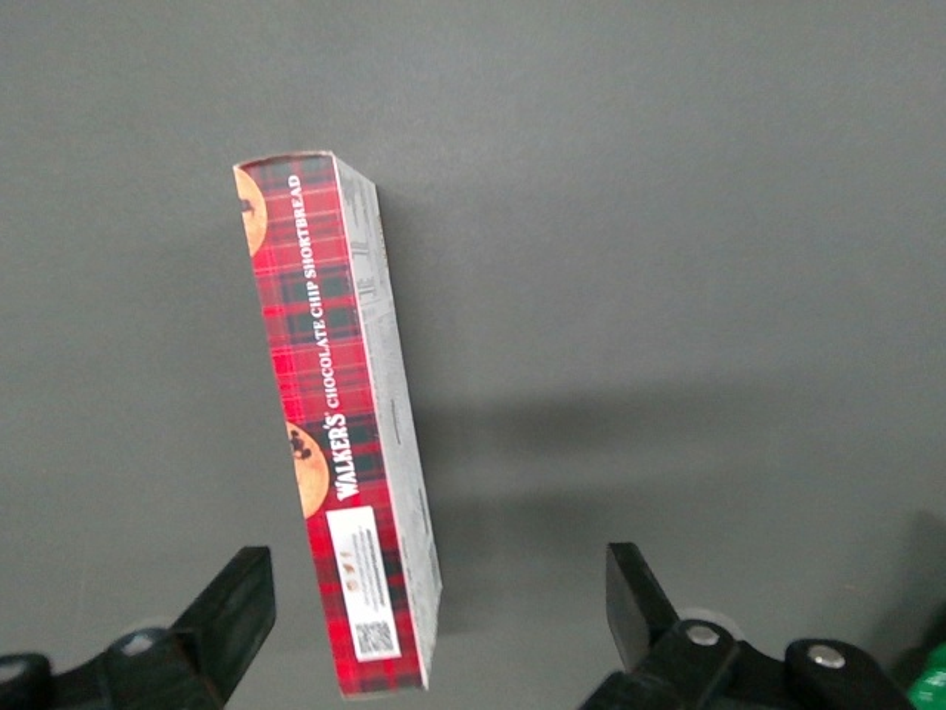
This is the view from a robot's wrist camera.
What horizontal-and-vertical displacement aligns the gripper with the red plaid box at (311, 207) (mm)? 53 millimeters left, 102 millimeters up.
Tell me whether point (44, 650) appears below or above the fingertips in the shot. Below.
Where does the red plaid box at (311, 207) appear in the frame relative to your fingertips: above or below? Above.
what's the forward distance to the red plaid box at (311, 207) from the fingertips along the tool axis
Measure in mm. 81 millimeters.
